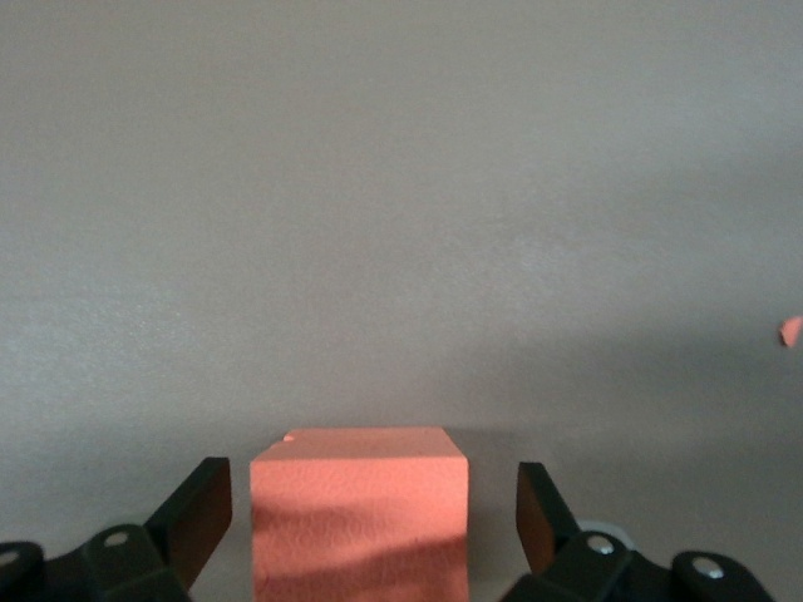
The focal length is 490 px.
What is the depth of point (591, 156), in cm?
19.9
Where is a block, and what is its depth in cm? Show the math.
Pixel: (360, 508)
Edge pixels: (252, 514), (466, 514)
Span in the image = 466 - 252 = 214 px
Real span ≈ 5.7 cm
Distance = focal length · real span / span in the image = 490 · 5.7 / 214 = 13.1 cm
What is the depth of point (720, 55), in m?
0.206
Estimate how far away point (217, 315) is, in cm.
18.8
